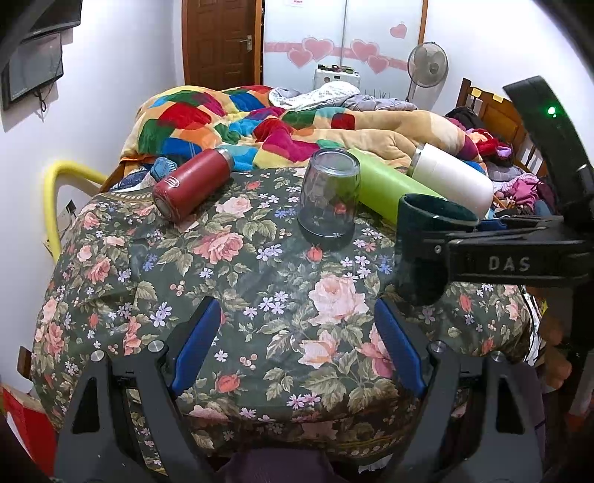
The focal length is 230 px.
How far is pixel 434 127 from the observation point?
22.76 inches

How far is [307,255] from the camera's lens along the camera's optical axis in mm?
246

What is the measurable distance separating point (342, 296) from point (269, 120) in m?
0.607

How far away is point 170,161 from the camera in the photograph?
0.510 m

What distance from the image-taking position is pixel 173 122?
0.545 m

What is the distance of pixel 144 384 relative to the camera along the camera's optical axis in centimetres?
5.1

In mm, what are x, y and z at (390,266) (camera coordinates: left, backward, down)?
(-104, -240, 30)

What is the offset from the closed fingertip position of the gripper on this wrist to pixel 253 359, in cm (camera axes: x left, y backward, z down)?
(3.7, -4.2, 6.7)

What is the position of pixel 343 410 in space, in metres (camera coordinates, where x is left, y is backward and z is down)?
(-0.039, -0.151, 0.144)

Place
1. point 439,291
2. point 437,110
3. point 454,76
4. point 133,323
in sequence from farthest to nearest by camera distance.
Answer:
point 437,110, point 454,76, point 133,323, point 439,291

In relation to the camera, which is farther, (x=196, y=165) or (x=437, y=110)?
(x=437, y=110)

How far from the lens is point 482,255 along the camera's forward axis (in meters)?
0.079

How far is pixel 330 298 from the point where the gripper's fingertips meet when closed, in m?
0.092

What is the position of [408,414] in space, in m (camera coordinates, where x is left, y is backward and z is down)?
(-0.162, -0.229, 0.255)

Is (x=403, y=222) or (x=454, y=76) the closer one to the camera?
(x=403, y=222)

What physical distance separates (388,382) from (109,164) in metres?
1.751

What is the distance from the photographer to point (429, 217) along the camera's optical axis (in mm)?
134

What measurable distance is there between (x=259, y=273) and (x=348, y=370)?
12.8 cm

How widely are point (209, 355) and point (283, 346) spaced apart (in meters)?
0.066

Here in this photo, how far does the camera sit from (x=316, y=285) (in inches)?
8.78

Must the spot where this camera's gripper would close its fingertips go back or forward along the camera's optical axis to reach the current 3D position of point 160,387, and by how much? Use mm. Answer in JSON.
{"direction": "back", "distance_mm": 79}

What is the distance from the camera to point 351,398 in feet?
0.501

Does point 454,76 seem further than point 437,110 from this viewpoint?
No

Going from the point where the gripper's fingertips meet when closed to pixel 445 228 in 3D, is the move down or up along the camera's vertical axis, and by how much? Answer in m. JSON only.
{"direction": "up", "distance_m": 0.042}

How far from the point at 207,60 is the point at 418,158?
2.716 m

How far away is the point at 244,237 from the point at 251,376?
6.11 inches

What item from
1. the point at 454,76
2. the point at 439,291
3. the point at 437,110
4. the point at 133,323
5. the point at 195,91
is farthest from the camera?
the point at 437,110
